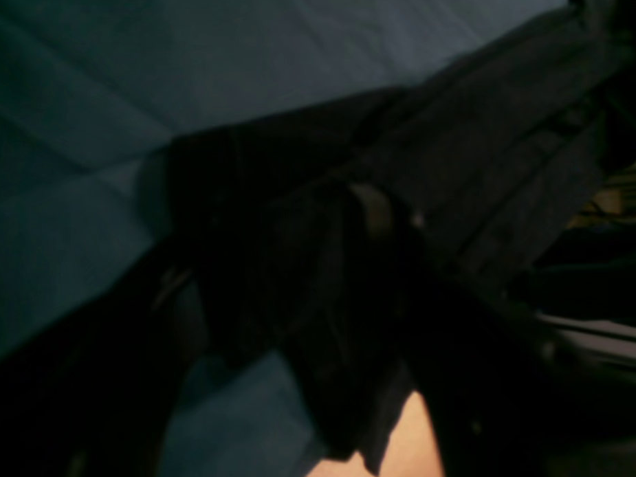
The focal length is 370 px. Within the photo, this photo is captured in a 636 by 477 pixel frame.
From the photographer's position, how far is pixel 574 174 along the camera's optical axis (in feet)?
1.33

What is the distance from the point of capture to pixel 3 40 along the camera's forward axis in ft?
0.39

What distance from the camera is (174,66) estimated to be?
154 mm

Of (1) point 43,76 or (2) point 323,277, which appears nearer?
(1) point 43,76

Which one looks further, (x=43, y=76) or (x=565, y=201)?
(x=565, y=201)

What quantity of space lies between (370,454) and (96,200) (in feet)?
0.65

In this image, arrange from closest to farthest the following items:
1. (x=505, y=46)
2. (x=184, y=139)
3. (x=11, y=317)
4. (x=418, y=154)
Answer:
(x=11, y=317) < (x=184, y=139) < (x=418, y=154) < (x=505, y=46)

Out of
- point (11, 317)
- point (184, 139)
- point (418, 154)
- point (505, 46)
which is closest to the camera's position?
point (11, 317)

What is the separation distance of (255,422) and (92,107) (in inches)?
6.07

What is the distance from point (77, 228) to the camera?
0.13 metres

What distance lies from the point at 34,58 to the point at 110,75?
24 mm

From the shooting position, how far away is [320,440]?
0.20 m

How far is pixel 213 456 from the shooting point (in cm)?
16.6

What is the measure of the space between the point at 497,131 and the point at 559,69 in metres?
0.13

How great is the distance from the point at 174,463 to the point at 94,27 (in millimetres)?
177

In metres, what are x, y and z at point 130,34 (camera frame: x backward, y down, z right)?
(-0.143, -0.079, -0.073)

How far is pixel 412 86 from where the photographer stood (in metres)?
0.25

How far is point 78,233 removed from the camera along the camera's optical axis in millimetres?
134

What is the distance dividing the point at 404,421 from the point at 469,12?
300 millimetres

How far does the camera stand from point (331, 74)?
20.4 cm

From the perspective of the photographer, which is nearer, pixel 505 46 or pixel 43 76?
pixel 43 76

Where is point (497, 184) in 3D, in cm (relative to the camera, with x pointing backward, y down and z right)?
(-31.3, -4.4, 14.8)

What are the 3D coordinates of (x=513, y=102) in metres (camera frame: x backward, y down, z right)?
(-0.315, -0.112, 0.162)
